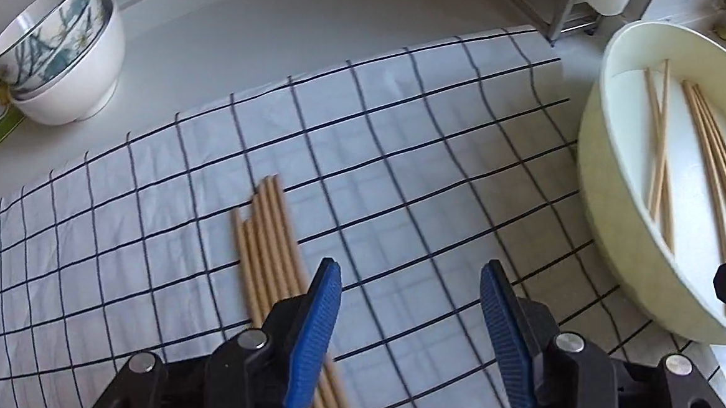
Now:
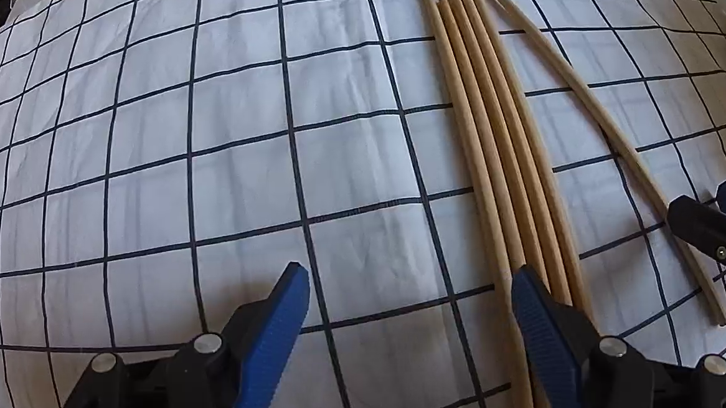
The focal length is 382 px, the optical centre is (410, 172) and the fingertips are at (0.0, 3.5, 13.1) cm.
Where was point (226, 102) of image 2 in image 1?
[125, 327]
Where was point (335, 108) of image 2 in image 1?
[184, 328]
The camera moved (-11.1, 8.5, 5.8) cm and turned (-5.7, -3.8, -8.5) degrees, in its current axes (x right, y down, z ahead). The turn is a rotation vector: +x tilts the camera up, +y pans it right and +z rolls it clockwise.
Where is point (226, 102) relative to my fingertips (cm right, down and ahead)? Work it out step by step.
Same point in image 1: (125, 327)
Lens distortion: too large to triangulate
Depth by eye ≈ 15.4 cm
Right of the camera ≈ -8.2 cm
Down from the camera ≈ -3.1 cm
Offset = (right, down, depth) − fingertips = (-8.2, -3.1, 15.4) − (0.0, 3.5, 13.1) = (-8.2, -6.6, 2.3) cm
Between the fingers? no
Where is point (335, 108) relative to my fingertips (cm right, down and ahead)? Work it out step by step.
Same point in image 1: (184, 328)
Lens distortion: too large to triangulate
Depth by eye ≈ 15.7 cm
Right of the camera = (x − centre x) × depth ÷ focal length = (335 − 410) × 15.7 ÷ 382 = -3.1 cm
Down from the camera = (y − centre y) × depth ÷ focal length = (108 − 172) × 15.7 ÷ 382 = -2.6 cm
Offset = (right, down, depth) − fingertips = (-3.1, -2.6, 15.7) − (0.0, 3.5, 13.1) = (-3.1, -6.1, 2.6) cm
Between the fingers? no
